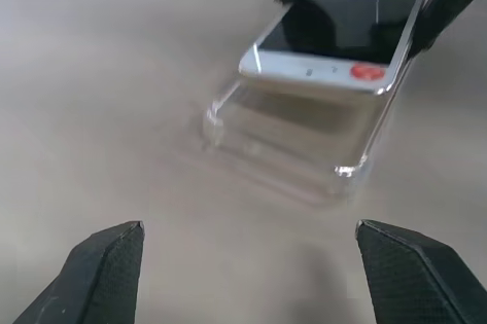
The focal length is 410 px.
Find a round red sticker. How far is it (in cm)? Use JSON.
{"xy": [364, 72], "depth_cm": 13.4}
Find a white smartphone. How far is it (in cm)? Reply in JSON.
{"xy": [305, 54], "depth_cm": 14.6}
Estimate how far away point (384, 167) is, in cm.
14.2
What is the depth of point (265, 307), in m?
0.106
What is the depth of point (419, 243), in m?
0.077
